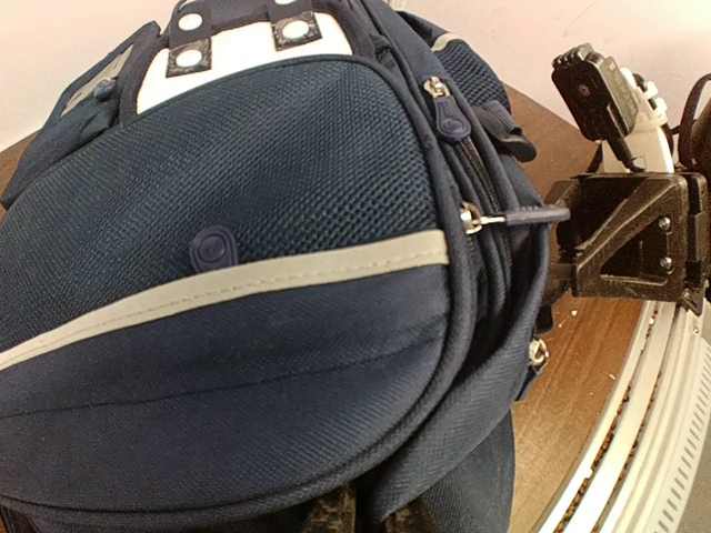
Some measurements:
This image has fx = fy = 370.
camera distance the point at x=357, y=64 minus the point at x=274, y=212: 2.7 centimetres
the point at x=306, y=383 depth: 8.0 centimetres
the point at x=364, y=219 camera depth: 9.2 centimetres
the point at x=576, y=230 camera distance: 20.5 centimetres
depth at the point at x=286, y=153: 10.2 centimetres
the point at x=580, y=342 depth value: 28.5 centimetres
